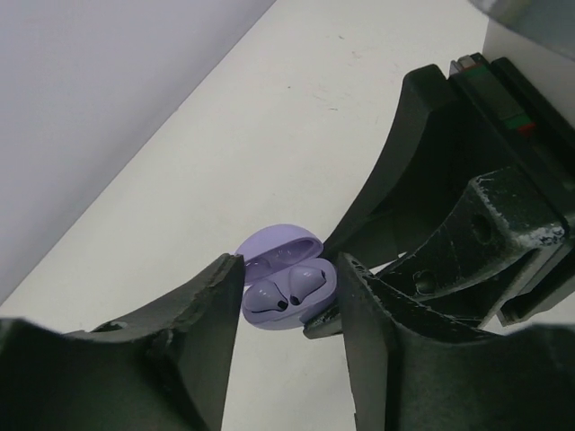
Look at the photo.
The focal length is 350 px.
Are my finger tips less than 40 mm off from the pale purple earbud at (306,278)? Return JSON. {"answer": true}
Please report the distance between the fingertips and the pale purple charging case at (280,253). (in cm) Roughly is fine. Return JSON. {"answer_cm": 1}
